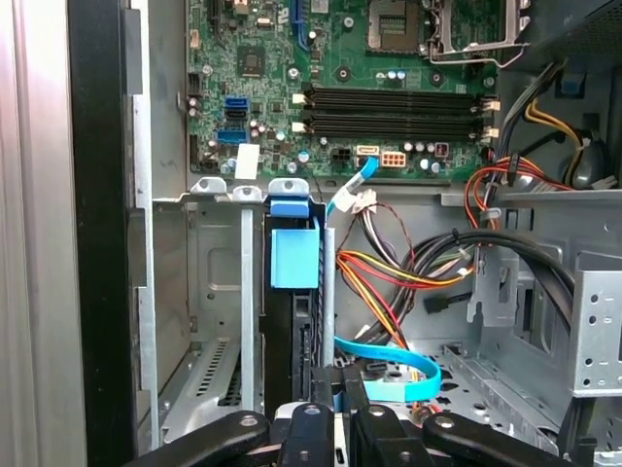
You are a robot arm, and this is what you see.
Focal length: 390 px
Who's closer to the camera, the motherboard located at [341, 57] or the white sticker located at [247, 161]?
the white sticker

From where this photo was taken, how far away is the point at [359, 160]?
300 millimetres

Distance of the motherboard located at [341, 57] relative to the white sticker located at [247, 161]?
126 millimetres

